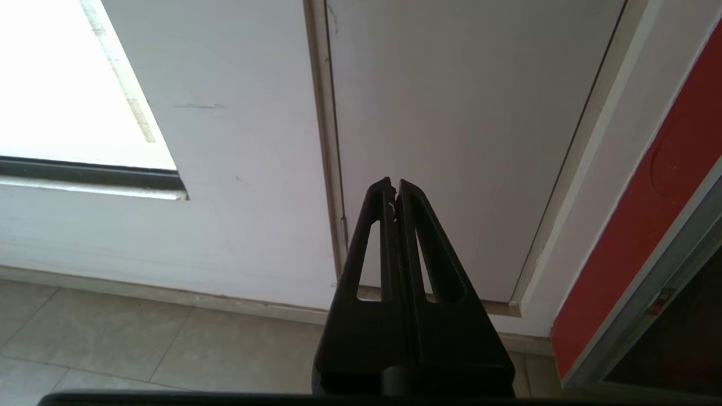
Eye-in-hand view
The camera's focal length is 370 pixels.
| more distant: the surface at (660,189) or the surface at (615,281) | the surface at (615,281) |
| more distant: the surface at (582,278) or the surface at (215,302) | the surface at (215,302) |
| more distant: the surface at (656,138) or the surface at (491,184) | the surface at (491,184) |
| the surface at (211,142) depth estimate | 0.87m |
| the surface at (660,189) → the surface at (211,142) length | 0.93m |
